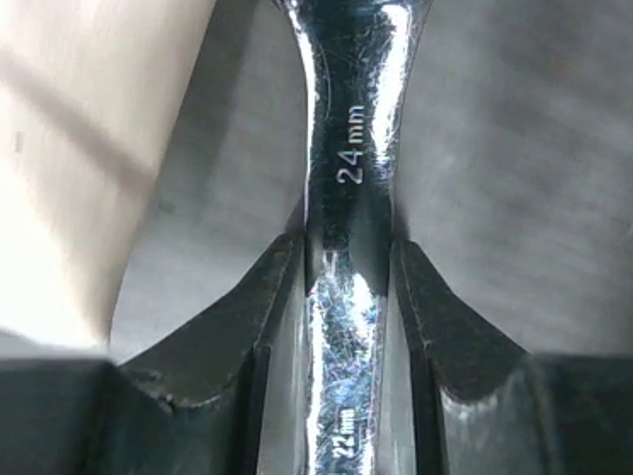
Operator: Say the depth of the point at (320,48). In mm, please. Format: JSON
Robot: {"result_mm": 124}
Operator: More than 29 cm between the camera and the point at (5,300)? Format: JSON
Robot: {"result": false}
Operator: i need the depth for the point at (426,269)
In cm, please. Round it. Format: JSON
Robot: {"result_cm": 12}
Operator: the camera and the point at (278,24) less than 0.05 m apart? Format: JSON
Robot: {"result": false}
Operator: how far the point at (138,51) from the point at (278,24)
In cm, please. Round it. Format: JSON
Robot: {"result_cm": 3}
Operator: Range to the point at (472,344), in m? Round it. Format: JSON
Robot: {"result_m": 0.09}
